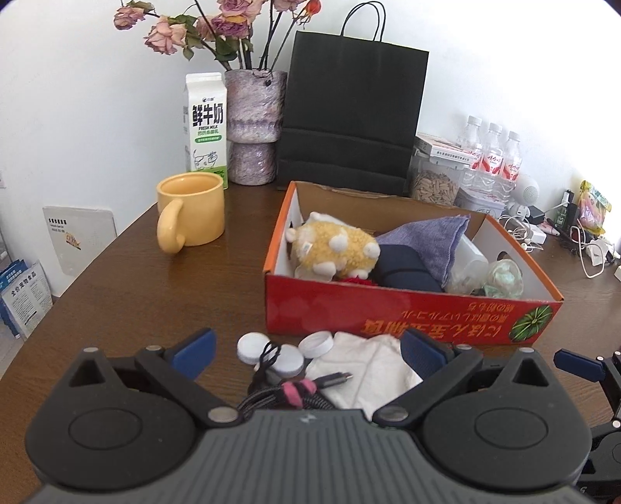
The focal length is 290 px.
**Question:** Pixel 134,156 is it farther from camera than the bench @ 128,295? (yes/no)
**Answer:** Yes.

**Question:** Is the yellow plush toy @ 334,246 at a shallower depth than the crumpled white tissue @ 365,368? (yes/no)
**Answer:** No.

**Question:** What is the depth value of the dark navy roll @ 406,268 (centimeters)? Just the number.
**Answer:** 31.6

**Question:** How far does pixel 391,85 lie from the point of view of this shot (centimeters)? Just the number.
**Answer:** 44.6

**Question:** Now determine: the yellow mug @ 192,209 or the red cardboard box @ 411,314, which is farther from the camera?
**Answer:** yellow mug

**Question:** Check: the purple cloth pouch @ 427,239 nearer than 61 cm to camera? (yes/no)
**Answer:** Yes.

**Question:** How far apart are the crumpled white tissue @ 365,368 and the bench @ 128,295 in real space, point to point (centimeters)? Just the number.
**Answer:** 25.8

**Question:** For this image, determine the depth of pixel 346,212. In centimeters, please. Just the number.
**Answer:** 42.9

